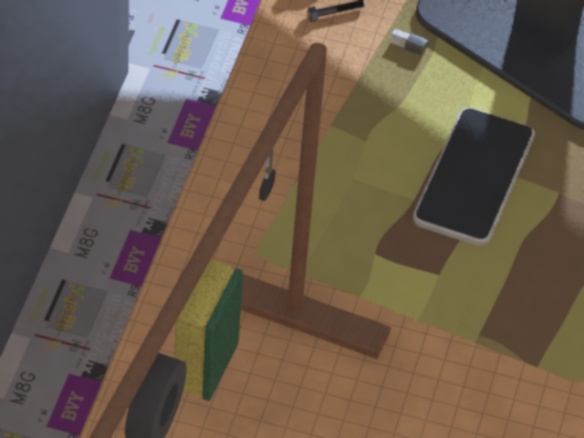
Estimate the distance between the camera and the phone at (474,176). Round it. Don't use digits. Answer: Two hundred twenty-seven centimetres.
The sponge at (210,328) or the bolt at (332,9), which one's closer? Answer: The sponge.
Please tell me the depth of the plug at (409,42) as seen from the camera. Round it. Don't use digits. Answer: Two hundred thirty-six centimetres.
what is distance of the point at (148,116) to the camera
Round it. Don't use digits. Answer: Three hundred sixteen centimetres.
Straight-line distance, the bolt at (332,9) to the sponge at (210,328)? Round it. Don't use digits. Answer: Sixty-seven centimetres.
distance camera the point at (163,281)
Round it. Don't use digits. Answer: Two hundred nineteen centimetres.
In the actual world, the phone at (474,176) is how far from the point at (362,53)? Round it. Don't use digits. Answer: Eighteen centimetres.
